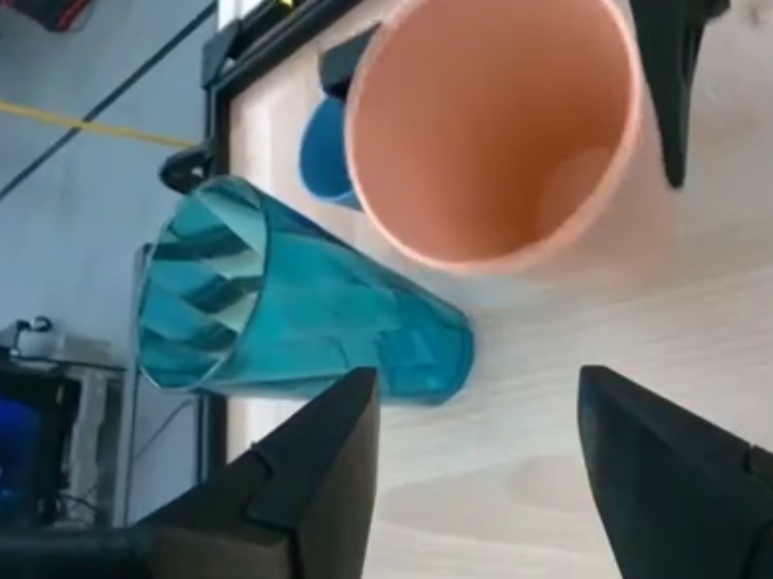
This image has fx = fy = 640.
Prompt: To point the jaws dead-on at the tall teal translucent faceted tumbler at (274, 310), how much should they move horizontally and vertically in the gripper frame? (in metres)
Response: left by 0.065 m, then down by 0.033 m

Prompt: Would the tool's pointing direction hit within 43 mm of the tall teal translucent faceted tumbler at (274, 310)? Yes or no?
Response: no

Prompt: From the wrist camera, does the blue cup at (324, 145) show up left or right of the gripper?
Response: left

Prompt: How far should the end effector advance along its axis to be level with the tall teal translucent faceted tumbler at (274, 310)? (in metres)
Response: approx. 0.123 m

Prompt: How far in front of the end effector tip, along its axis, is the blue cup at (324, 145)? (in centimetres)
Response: approx. 31.5 cm

